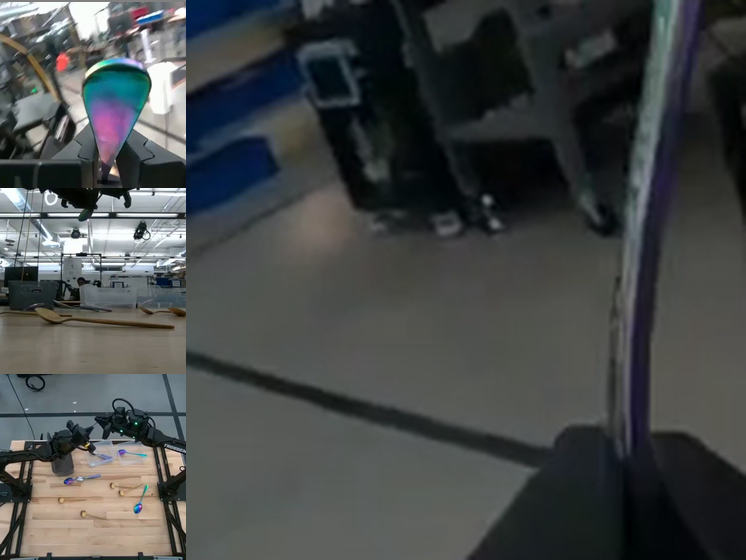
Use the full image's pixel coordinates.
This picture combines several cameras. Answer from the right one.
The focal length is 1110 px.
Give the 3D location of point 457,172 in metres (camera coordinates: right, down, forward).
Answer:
(-0.026, -0.386, 4.026)

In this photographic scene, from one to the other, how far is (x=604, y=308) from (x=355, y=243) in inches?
62.93

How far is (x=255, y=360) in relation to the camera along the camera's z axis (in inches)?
144.75

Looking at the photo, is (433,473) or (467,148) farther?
(467,148)

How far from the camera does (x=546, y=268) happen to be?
358.0 cm

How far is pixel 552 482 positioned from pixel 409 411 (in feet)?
9.58

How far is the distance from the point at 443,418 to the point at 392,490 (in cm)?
30.3

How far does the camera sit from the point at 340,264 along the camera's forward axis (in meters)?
4.27

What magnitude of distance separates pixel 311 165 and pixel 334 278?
64.43 inches

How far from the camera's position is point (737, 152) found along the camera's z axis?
309.9cm

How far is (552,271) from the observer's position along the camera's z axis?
11.573ft

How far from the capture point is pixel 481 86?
155.65 inches

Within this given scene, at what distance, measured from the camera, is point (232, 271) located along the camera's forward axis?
4.71 m

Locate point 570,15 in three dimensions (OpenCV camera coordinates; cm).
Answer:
(33.8, -84.7, 355.1)

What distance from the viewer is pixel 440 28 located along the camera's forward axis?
12.700ft

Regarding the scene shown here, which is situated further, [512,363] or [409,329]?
[409,329]

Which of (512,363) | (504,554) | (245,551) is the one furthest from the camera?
(512,363)

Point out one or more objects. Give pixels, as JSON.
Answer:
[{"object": "slim rainbow spoon handle", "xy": [651, 154]}]
